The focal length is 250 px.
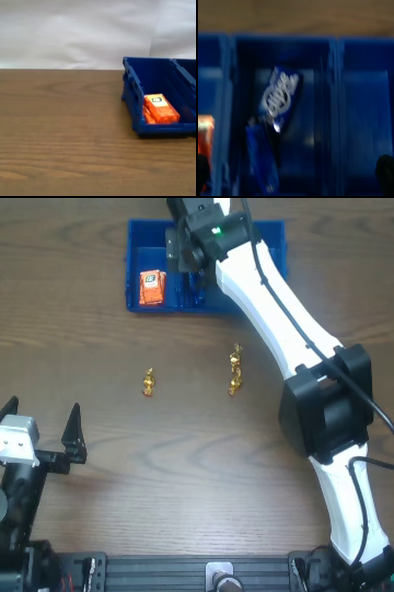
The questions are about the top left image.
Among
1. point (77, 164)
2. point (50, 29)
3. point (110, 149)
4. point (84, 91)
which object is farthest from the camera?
point (50, 29)

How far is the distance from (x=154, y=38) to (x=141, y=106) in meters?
0.278

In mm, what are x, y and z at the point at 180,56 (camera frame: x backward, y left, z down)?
(-631, -211, -106)

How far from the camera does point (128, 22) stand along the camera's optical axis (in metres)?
0.575

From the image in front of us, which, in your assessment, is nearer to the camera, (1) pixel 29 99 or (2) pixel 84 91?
(1) pixel 29 99

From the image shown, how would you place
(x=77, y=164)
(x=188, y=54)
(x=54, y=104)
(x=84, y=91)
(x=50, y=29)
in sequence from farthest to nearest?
(x=188, y=54) > (x=50, y=29) > (x=84, y=91) > (x=54, y=104) > (x=77, y=164)

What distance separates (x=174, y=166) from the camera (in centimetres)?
34.7

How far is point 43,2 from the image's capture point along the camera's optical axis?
0.540 metres

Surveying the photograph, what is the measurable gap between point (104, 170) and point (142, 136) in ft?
0.334

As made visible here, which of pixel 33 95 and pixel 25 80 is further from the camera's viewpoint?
pixel 25 80

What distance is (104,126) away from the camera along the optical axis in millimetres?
422

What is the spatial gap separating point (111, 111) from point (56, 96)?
4.76 inches

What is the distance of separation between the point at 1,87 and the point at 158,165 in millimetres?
362

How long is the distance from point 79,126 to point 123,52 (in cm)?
27.0

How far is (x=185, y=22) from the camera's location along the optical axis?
587mm

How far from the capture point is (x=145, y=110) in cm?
40.7

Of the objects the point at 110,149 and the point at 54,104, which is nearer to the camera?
the point at 110,149

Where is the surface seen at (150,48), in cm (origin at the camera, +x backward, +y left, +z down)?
(-61.2, -13.1, -12.3)

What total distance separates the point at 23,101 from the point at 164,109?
0.871 ft

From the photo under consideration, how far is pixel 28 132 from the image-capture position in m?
0.395

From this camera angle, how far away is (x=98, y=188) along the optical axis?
307 mm

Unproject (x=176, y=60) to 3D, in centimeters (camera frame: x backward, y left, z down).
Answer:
(-49.1, -15.6, -7.3)

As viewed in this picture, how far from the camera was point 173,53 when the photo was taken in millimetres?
626
